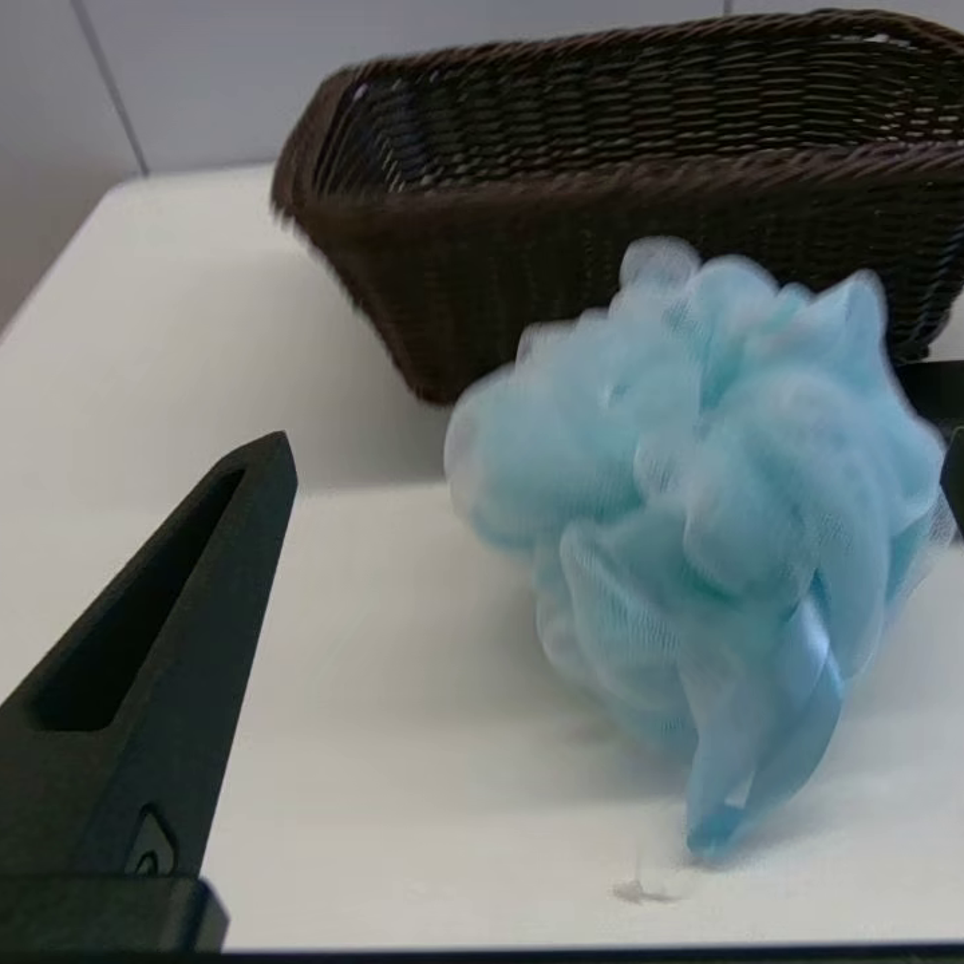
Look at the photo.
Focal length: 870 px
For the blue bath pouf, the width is 12.3 centimetres.
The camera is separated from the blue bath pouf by 21.1 centimetres.
